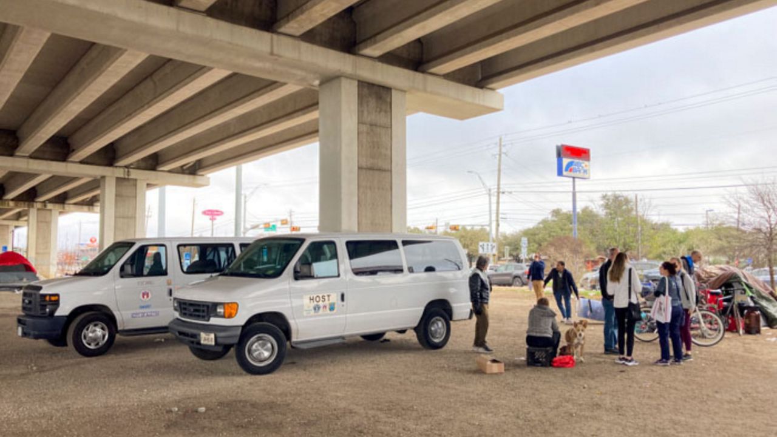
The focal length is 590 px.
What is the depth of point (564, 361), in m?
9.359
